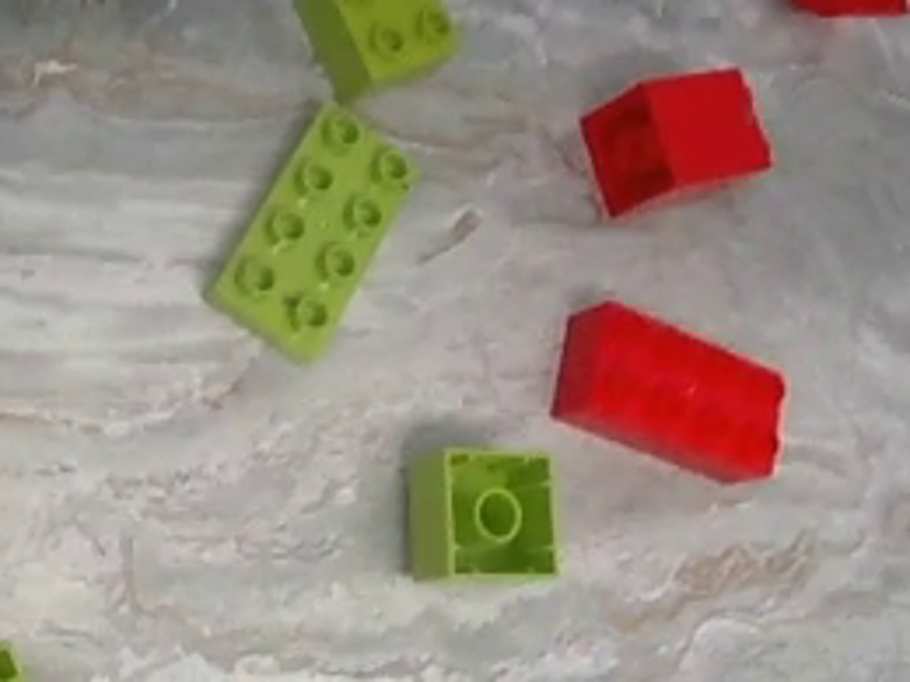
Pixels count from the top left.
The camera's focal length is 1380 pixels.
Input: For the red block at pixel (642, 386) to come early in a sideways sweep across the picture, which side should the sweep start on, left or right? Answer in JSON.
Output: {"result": "right"}
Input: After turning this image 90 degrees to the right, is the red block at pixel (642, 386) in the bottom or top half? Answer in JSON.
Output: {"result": "bottom"}
